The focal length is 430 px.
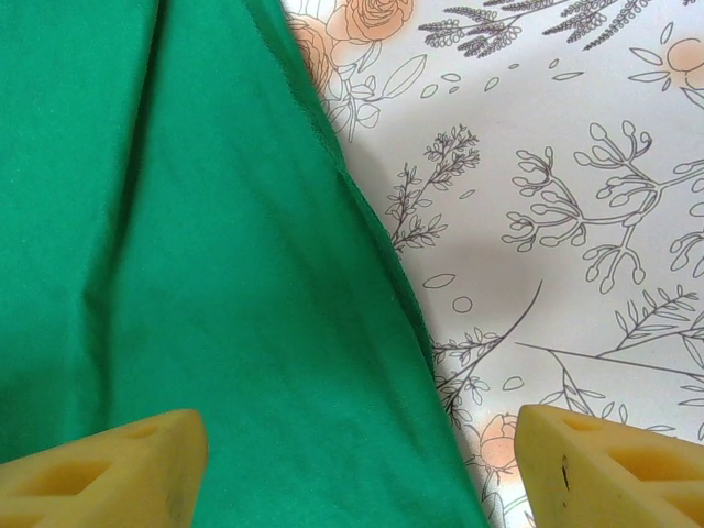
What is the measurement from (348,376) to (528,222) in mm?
82

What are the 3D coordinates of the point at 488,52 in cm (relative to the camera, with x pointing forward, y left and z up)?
(14.8, -4.6, 7.3)

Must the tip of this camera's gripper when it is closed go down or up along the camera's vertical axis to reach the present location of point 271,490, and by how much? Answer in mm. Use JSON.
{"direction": "down", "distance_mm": 49}

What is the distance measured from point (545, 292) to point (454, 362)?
0.124ft

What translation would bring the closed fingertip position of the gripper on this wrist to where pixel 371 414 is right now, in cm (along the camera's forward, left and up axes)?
(5.7, -0.4, -1.7)

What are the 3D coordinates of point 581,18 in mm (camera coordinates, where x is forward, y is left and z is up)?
(139, -74, 81)

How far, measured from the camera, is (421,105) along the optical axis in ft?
0.506

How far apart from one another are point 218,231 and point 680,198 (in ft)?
0.528

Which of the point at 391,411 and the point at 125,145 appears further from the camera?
the point at 125,145

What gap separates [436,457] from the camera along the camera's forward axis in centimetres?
14.2

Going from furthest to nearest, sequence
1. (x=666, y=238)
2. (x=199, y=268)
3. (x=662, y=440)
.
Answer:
(x=199, y=268), (x=666, y=238), (x=662, y=440)

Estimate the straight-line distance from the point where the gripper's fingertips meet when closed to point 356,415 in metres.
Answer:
0.062

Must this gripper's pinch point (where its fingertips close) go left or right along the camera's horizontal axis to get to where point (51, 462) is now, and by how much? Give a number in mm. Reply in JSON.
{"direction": "left", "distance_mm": 51}

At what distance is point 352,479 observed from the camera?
0.151 meters

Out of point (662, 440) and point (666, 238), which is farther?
point (666, 238)

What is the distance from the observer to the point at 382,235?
15.1 cm

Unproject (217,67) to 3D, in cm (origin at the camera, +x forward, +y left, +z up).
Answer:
(17.5, 5.7, 8.0)

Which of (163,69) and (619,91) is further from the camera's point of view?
(163,69)

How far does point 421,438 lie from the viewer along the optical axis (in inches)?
5.67

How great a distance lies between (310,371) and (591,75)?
13.8 centimetres

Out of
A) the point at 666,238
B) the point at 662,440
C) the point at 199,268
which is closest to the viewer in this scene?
the point at 662,440

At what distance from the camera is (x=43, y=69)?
0.201 metres

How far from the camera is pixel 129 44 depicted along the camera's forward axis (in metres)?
0.184

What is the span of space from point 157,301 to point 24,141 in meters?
0.109

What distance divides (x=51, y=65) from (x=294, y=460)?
20.9 cm

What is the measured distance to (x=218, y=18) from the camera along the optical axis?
0.174m

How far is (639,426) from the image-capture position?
0.423ft
